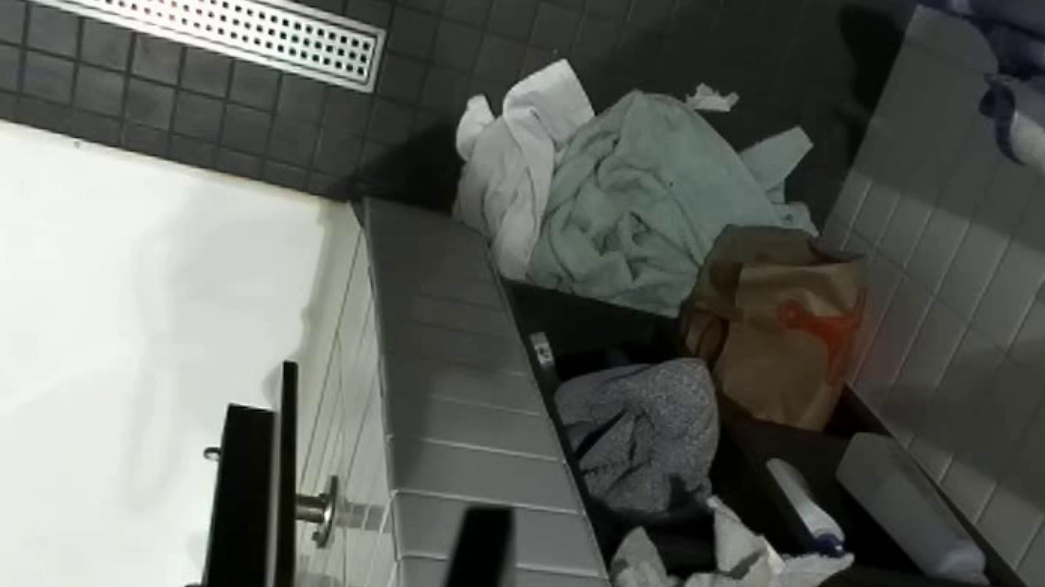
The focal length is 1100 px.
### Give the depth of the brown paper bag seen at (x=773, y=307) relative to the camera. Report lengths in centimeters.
121.6 cm, roughly.

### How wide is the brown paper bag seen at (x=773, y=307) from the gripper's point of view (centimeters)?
The brown paper bag seen at (x=773, y=307): about 21.0 cm.

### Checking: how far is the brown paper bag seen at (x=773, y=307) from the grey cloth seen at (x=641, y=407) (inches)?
Just about 10.1 in.

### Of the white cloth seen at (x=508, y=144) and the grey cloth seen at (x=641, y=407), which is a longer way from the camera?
The white cloth is the farther one.

